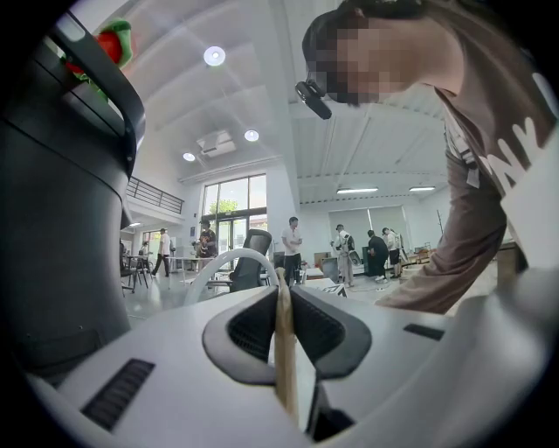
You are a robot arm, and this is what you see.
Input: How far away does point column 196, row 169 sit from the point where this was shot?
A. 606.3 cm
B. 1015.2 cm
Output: A
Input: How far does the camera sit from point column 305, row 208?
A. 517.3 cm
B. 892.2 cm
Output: A
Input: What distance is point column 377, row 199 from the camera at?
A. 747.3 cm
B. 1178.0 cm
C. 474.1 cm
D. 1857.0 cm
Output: C
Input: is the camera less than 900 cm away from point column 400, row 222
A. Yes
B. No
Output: A
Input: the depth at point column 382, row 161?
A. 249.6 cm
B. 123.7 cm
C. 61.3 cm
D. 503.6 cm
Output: A
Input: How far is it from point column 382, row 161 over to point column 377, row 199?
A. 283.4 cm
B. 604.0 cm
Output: A
